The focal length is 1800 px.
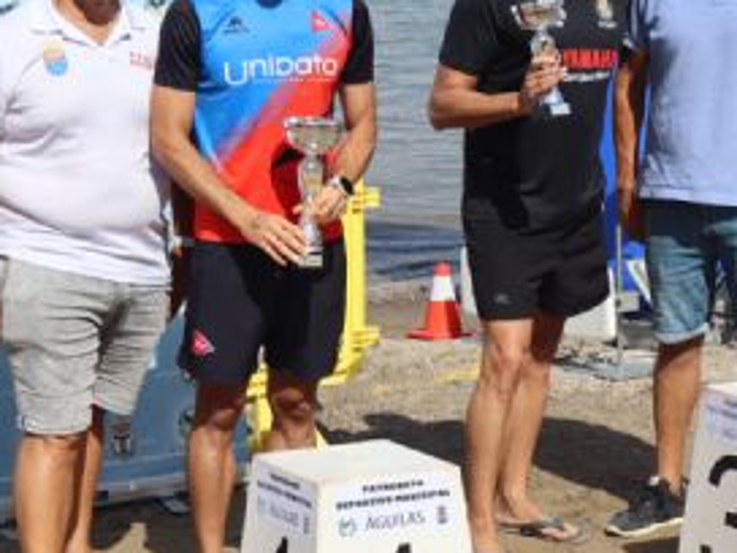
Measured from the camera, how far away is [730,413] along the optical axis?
16.8 ft

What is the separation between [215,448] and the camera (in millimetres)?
4994

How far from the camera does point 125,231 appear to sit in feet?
15.4

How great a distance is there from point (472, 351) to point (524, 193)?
3147mm

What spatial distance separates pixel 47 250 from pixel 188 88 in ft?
1.84

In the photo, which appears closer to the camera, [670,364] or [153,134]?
[153,134]

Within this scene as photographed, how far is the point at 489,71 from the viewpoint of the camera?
17.3 feet

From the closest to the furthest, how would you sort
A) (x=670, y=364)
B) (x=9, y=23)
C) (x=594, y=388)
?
(x=9, y=23)
(x=670, y=364)
(x=594, y=388)

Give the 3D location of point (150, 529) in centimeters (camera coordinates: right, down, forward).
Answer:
(-72, 84, 595)

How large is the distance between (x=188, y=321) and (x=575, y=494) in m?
2.02

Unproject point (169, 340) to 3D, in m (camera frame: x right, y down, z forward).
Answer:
(-0.68, 0.22, 6.11)

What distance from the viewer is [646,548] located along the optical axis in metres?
5.80

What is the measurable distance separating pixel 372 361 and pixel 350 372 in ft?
4.03

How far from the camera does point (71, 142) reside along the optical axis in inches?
181

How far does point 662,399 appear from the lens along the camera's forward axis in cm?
591

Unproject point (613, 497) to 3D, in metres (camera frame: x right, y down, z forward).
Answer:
(0.84, 0.76, 6.38)

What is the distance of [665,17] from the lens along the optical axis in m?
5.52

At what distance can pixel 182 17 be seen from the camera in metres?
4.66

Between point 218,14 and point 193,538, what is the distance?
76.6 inches

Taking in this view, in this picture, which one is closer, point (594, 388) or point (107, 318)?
point (107, 318)

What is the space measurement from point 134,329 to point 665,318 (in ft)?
5.97

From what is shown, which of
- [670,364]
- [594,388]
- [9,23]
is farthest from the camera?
[594,388]
